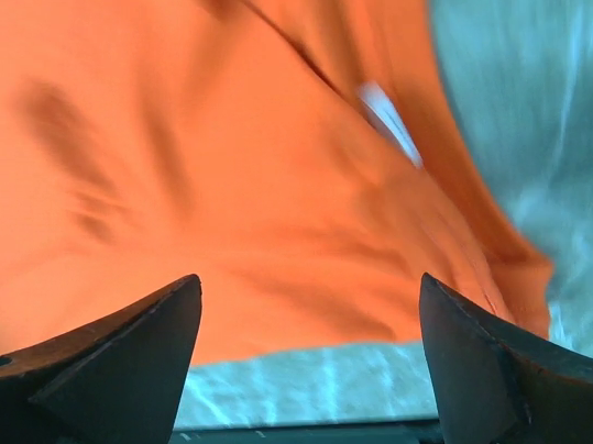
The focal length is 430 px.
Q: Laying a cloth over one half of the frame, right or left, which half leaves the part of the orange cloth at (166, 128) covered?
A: left
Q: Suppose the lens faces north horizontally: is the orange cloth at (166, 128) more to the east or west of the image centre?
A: west
